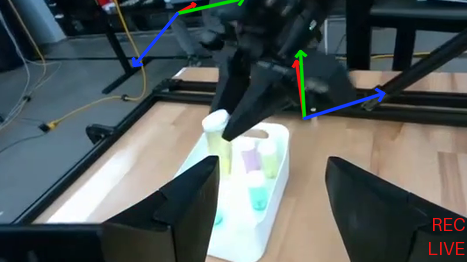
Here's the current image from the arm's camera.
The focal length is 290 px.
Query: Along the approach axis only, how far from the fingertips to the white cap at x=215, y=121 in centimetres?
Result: 16.7 cm
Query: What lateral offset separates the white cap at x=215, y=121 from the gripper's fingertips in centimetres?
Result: 4.1 cm left
